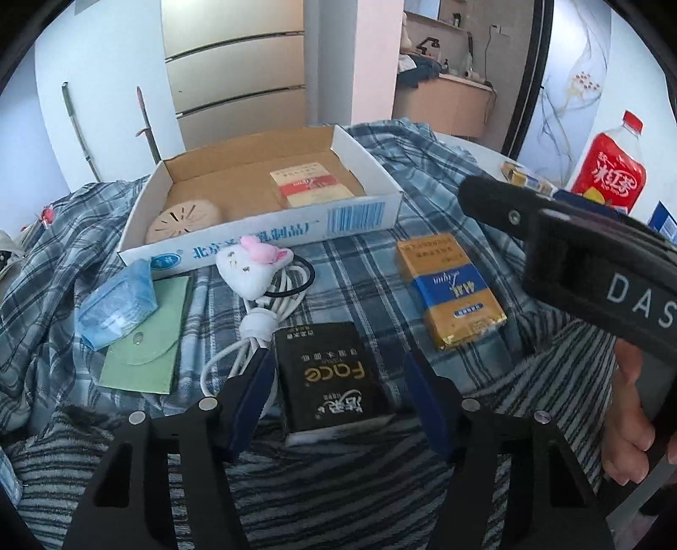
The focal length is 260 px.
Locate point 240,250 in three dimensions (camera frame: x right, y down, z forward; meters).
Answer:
(-0.065, -0.023, 0.163)

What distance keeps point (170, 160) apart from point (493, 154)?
1.839 feet

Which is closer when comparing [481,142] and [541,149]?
[541,149]

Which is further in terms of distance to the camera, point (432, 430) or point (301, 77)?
point (301, 77)

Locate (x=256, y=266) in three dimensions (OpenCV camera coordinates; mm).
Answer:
(-52, -12, 158)

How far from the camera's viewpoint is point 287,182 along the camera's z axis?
23.4 centimetres

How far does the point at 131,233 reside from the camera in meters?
0.172

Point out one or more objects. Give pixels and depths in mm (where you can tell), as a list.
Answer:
- green pouch (144, 343): 141 mm
- red-and-cream pack (311, 188): 225 mm
- cardboard box (271, 233): 191 mm
- round tan puck (184, 220): 209 mm
- white cable (254, 334)
- blue tissue packet (116, 305): 133 mm

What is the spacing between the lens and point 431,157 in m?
0.276

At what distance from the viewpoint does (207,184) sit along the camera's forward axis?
275 millimetres

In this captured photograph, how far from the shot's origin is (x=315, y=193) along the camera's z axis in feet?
0.724

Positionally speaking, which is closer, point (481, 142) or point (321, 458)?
point (321, 458)

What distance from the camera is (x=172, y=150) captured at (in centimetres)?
113.9

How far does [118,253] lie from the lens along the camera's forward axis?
0.150m

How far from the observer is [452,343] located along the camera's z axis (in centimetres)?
14.7

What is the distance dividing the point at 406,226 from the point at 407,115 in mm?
1326

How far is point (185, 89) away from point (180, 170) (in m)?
0.748

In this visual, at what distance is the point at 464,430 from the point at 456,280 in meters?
0.129
